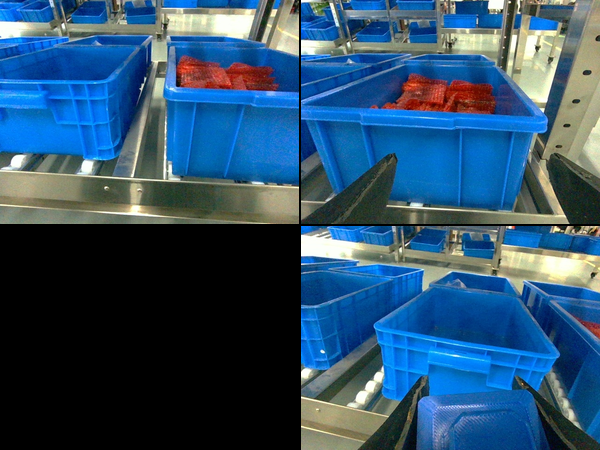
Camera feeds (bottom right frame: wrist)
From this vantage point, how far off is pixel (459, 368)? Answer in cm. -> 30.9 centimetres
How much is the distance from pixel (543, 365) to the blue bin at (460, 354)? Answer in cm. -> 14.0 centimetres
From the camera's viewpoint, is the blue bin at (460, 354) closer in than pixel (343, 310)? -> yes
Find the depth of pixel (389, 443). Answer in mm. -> 59 millimetres
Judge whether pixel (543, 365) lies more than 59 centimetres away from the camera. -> no
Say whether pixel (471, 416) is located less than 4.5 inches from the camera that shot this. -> yes
